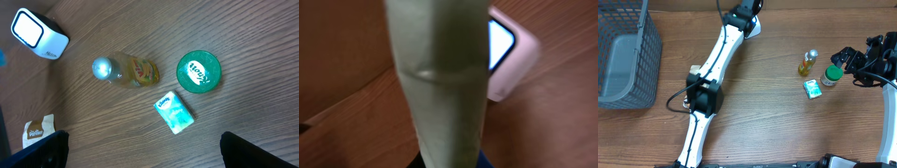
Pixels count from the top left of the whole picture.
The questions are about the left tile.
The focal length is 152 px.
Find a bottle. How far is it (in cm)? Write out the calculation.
Location: (135, 74)
Edge pixels: (121, 87), (130, 55)
Span in pixels = √((130 - 121)² + (87 - 55)²) = 33 px
True span ≈ 5.3 cm
Depth = focal length · true span / span in pixels = 152 · 5.3 / 33 = 24.4 cm
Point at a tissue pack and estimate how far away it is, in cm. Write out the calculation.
Location: (174, 112)
Edge pixels: (163, 97), (185, 127)
Span in pixels = √((185 - 163)² + (127 - 97)²) = 37 px
True span ≈ 7.3 cm
Depth = focal length · true span / span in pixels = 152 · 7.3 / 37 = 30.0 cm
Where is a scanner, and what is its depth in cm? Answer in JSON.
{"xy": [40, 34], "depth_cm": 40.2}
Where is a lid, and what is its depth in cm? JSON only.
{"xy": [197, 71], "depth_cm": 22.3}
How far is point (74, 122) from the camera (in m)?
0.448
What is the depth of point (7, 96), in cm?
59.8
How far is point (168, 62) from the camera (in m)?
0.329
